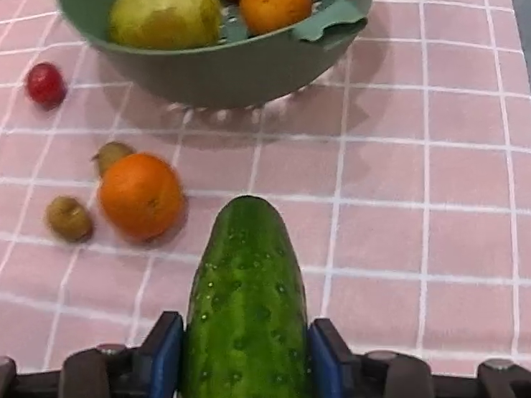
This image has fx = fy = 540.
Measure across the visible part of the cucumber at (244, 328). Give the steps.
True size ~ 2.8 cm
Endpoints: (187, 329), (306, 327)
Size in the image = sqrt((306 - 187)**2 + (329 - 327)**2) = 119 px
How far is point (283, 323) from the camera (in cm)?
12.2
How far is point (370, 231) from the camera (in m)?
0.266
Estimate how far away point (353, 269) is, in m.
0.258
